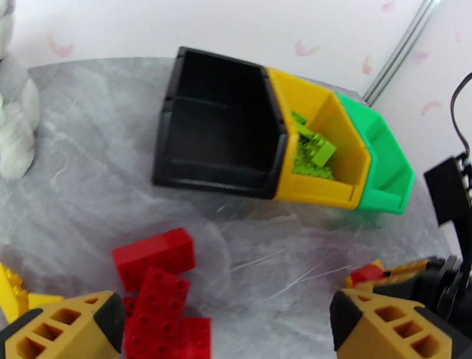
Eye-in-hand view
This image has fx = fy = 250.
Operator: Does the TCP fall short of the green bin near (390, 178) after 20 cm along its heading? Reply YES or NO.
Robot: YES
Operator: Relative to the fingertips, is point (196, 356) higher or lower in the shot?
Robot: In the shot, point (196, 356) appears lower than the fingertips.
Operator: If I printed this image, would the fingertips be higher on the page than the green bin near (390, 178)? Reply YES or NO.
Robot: NO.
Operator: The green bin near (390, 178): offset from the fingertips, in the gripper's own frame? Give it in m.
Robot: In the gripper frame, the offset from the fingertips to the green bin near (390, 178) is 0.264 m to the right, 0.062 m down and 0.247 m forward.
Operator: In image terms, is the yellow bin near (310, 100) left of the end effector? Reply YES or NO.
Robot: NO
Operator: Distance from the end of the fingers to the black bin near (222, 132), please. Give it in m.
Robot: My estimate: 0.253 m.
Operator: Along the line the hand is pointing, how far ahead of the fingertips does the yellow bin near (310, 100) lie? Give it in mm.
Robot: Estimated 308 mm.
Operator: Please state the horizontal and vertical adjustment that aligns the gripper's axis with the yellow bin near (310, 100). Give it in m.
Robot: The gripper should go 0.123 m to the right and 0.040 m up.
